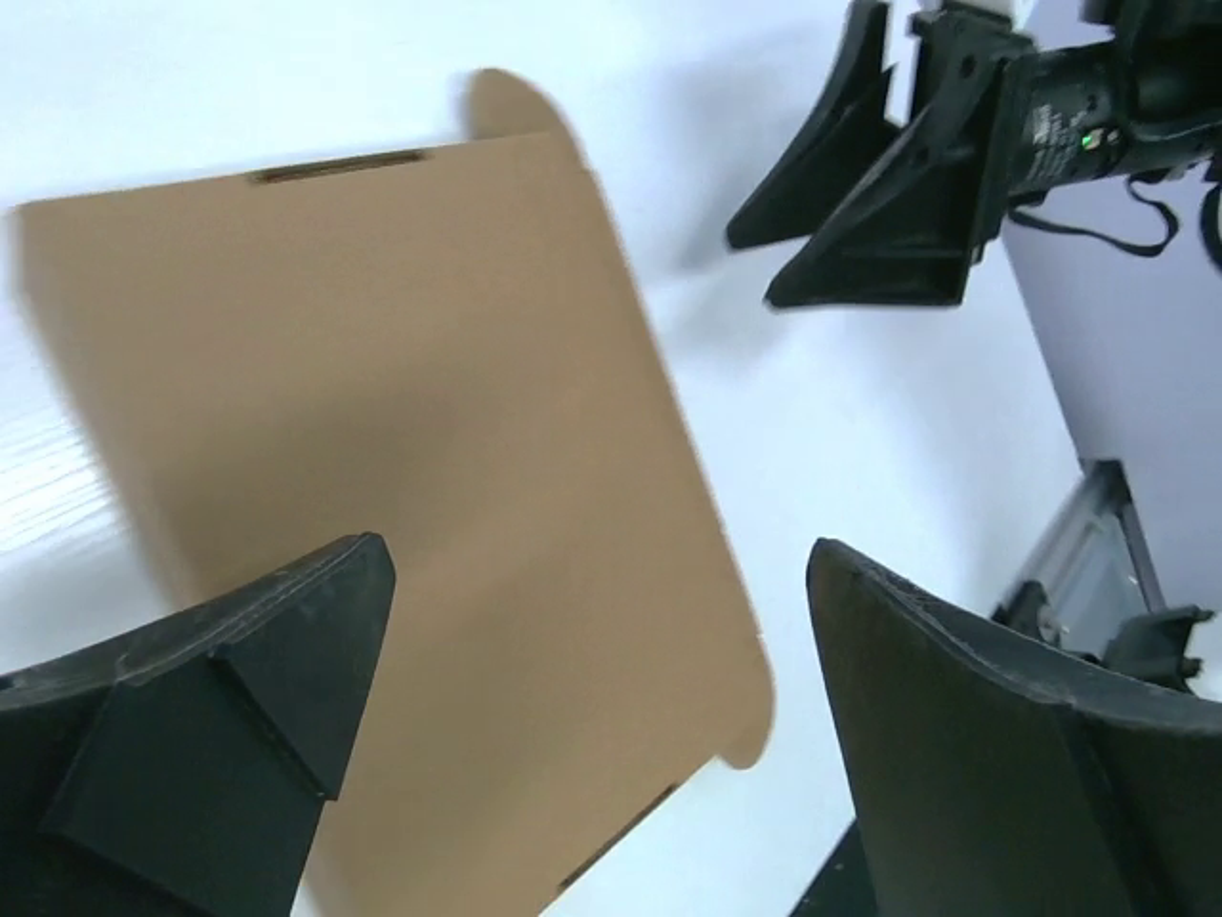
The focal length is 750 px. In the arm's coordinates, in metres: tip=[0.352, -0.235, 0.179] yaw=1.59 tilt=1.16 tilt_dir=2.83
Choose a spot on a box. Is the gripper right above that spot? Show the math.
Box: at (396, 344)
Where the gripper would land: (396, 559)
Gap right in the picture ≈ -0.005 m
Gap up in the picture ≈ 0.070 m
Picture right, in the arm's axes = (cos(yaw), sin(yaw)) = (cos(1.59), sin(1.59)) = (-0.019, 1.000)
Picture up, in the arm's axes = (-sin(yaw), cos(yaw)) = (-1.000, -0.019)
Move = gap right × picture right + gap up × picture up = -0.005 × (-0.019, 1.000) + 0.070 × (-1.000, -0.019) = (-0.070, -0.006) m
Target = tip + move = (0.352, -0.235) + (-0.070, -0.006) = (0.282, -0.241) m
Distance to move = √((-0.070)² + (-0.006)²) = 0.070 m
Lined up (within 0.02 m)? 0.070 ≥ 0.02, so no
